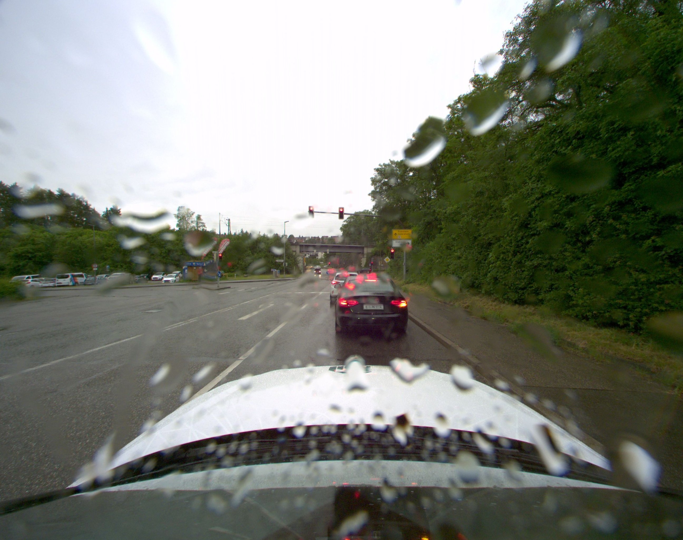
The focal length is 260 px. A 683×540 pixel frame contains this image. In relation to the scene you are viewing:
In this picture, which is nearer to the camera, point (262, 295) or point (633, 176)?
point (633, 176)

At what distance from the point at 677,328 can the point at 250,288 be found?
78.8 ft

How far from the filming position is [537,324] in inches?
223

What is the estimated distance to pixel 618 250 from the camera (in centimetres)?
497

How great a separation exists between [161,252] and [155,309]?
5177 centimetres

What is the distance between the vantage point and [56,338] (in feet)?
20.0

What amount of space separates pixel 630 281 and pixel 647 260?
457 mm

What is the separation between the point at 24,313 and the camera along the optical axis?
1115 cm

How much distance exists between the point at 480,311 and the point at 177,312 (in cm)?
1112

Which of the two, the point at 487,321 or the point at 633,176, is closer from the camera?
the point at 633,176

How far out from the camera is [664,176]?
407cm

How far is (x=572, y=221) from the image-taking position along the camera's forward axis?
18.8 ft

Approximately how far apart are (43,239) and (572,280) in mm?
91926

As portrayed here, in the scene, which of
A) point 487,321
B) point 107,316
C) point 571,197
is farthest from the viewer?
point 107,316

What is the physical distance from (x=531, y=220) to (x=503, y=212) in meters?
0.92

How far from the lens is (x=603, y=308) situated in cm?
508

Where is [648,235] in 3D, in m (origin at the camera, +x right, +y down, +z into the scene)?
(5.07, -0.54, 4.29)

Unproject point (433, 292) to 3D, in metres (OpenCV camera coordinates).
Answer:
(4.62, 1.28, 13.57)

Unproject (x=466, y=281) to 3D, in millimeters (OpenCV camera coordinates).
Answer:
(5206, 539, 11039)

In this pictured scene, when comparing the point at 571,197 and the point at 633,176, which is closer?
the point at 633,176

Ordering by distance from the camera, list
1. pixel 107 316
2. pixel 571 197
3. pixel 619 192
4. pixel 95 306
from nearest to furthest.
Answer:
pixel 619 192 < pixel 571 197 < pixel 107 316 < pixel 95 306

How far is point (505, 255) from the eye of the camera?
8.42 meters

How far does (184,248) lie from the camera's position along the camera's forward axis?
2253 inches
